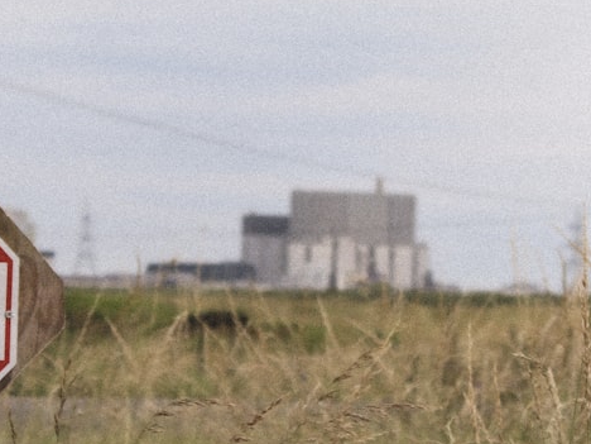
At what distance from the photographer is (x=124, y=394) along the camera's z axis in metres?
5.54

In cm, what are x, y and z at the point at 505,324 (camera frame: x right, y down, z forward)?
(137, 67, 855)

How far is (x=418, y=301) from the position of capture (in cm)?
813

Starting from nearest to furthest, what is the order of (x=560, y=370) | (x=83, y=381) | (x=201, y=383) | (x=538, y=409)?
(x=538, y=409) → (x=560, y=370) → (x=83, y=381) → (x=201, y=383)

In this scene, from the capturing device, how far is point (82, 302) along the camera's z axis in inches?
662

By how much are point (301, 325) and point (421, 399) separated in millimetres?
2220

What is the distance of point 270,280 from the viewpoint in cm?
7342

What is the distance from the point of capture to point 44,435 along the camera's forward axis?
5.94m

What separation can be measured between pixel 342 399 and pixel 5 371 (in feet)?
4.92

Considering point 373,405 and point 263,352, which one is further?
point 263,352

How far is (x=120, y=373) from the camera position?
633 centimetres

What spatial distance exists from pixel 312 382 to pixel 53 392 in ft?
3.94

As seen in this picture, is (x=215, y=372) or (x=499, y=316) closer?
(x=215, y=372)

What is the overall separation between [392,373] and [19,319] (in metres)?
2.05

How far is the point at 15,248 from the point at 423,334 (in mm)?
4612

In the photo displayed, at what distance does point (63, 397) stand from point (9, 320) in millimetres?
781

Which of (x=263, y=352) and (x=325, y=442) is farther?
(x=263, y=352)

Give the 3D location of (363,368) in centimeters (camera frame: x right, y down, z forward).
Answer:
(21, 45, 406)

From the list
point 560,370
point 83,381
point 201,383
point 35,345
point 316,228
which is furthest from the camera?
point 316,228

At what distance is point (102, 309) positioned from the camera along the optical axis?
13.4 m

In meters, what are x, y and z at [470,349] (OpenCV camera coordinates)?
(0.49, 0.36, 3.65)

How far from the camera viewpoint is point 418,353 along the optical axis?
20.7 ft

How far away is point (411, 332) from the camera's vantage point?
706 cm
